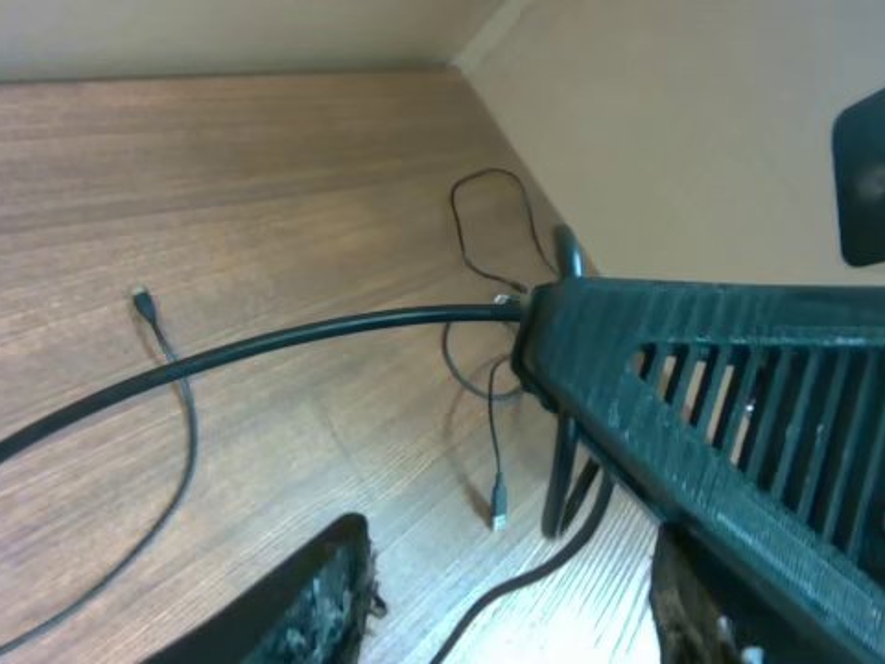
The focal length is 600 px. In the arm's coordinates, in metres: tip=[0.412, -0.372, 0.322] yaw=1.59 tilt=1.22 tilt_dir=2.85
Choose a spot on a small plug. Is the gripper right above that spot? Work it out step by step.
Small plug: pixel (496, 489)
Where the gripper would land: below the image
Offset right in the image ≈ 0.243 m
Offset up in the image ≈ 0.179 m
Image right, in the arm's axes = (cos(yaw), sin(yaw)) = (cos(1.59), sin(1.59)) = (-0.019, 1.000)
Image up, in the arm's axes = (-sin(yaw), cos(yaw)) = (-1.000, -0.019)
Move = offset right × image right + offset up × image up = 0.243 × (-0.019, 1.000) + 0.179 × (-1.000, -0.019) = (-0.184, 0.240) m
Target = tip + move = (0.412, -0.372) + (-0.184, 0.240) = (0.228, -0.132) m
Distance to move = √((-0.184)² + 0.240²) = 0.302 m
Lined up (within 0.02 m)? 0.302 ≥ 0.02, so no
